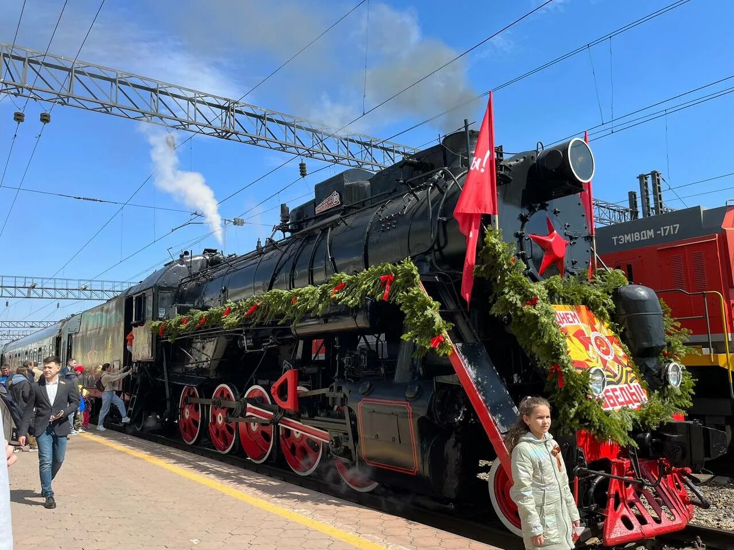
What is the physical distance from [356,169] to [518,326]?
13.0 feet

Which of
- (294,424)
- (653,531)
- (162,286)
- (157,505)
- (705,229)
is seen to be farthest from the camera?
(162,286)

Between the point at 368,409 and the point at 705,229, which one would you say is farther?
the point at 705,229

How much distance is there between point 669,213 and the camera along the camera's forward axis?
9008 millimetres

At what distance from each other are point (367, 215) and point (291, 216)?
2.65 metres

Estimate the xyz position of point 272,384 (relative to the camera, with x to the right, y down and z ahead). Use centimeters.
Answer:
(-136, 157, 782)

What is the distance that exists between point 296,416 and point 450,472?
2.74m

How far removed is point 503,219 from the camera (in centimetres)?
525

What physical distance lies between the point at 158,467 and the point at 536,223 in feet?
18.1

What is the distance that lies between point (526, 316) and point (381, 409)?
5.42 feet

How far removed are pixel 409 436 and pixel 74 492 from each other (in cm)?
376

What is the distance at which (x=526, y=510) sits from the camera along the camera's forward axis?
2.70 m

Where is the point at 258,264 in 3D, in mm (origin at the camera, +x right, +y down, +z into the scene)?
(-1775, -165, 8969)

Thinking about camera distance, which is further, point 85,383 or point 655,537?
point 85,383

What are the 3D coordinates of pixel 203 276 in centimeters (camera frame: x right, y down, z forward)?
(-335, 3, 1120)

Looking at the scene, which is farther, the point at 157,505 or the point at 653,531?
the point at 157,505

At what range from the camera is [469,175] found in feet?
15.7

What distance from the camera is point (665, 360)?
5301mm

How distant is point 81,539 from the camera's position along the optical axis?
4324 millimetres

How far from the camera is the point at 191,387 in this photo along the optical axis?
1009cm

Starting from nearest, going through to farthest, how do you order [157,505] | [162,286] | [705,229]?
[157,505] → [705,229] → [162,286]

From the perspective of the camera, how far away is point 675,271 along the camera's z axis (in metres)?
8.73

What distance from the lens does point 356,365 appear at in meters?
6.11
